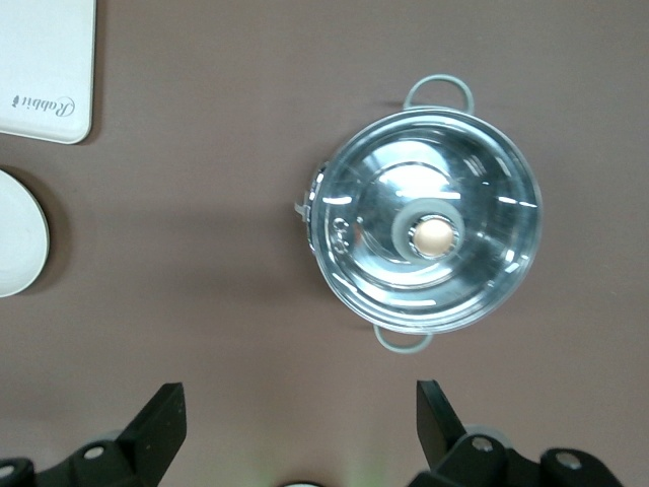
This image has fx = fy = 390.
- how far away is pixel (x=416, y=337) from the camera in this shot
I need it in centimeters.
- Approximately 58.1 centimeters.
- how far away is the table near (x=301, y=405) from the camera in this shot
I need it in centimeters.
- Approximately 61.6 centimeters.
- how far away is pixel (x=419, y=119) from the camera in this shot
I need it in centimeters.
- Approximately 41.6 centimeters.
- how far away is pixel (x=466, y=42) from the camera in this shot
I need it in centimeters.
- Approximately 49.0 centimeters.
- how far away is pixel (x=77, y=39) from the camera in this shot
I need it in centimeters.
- Approximately 51.5 centimeters.
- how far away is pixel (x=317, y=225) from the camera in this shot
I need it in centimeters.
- Approximately 44.6 centimeters.
